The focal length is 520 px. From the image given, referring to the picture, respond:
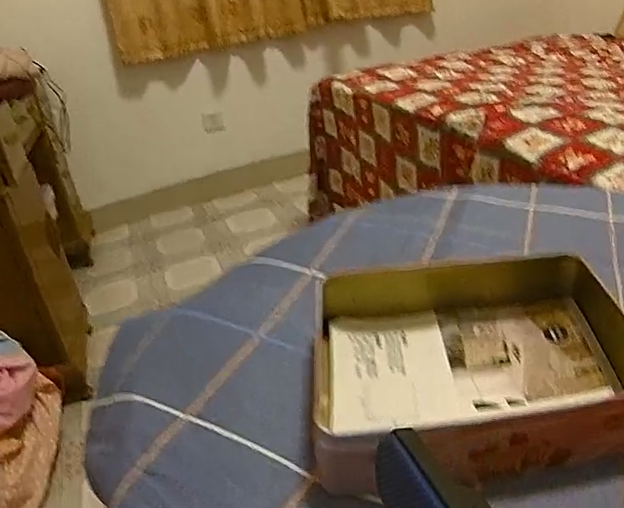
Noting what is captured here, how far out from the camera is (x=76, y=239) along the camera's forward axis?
188.6 centimetres

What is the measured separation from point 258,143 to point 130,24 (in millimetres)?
809

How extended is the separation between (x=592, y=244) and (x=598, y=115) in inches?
18.24

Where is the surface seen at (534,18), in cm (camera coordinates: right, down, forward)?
(138.2, -136.0, 262.7)

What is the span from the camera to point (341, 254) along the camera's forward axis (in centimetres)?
47.1

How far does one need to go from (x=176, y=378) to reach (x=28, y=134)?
139.0 cm

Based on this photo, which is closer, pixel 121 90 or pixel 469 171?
pixel 469 171

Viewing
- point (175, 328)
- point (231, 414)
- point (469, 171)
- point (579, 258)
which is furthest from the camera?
point (469, 171)

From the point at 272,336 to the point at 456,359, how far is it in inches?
5.27

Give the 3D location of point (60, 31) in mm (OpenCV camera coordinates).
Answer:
(-998, -963, 1843)

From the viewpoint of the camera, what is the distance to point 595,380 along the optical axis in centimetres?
29.6

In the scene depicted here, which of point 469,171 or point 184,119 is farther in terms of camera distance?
point 184,119

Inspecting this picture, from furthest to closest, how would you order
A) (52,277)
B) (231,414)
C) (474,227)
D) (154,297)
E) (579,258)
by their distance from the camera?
1. (154,297)
2. (52,277)
3. (474,227)
4. (579,258)
5. (231,414)

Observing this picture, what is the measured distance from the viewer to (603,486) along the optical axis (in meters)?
0.230

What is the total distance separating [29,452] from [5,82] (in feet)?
3.461

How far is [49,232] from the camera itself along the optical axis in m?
1.274

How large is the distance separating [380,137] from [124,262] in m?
1.187

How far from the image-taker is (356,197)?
1.463m

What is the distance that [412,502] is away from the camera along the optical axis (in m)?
0.097

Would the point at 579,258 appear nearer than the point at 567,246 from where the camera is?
Yes

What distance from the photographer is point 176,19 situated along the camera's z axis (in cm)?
197.3

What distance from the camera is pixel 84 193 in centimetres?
217.3

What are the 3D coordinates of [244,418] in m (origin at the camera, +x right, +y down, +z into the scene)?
(-0.039, 0.100, 0.303)
